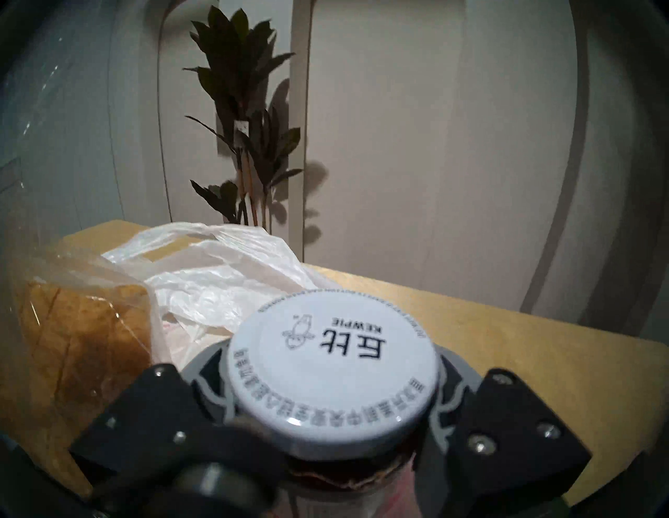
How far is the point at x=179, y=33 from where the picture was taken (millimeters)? 1462 millimeters
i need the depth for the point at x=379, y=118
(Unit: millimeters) 1272 millimeters
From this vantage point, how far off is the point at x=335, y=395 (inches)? 2.5 inches
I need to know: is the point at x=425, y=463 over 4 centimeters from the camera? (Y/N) Y
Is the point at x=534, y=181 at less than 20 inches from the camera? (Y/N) N
